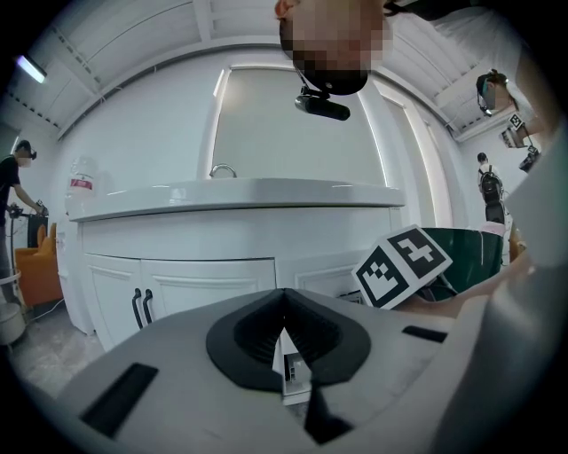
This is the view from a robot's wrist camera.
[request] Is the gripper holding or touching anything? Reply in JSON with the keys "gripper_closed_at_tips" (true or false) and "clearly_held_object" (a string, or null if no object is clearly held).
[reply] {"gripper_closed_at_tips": true, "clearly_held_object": null}
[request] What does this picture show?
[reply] A fisheye view over a black-fingered gripper shows a white counter with cabinets in a bright white room, with a few people around, some wearing head-mounted gear.
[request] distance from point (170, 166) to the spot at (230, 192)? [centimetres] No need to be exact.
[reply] 83 centimeters.
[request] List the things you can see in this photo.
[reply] There are black gripper fingers, a white counter with cabinet doors and black handles, a curved metal faucet, a white cube with black-and-white markers, a dark green container, an orange chair, a ceiling light and several people.
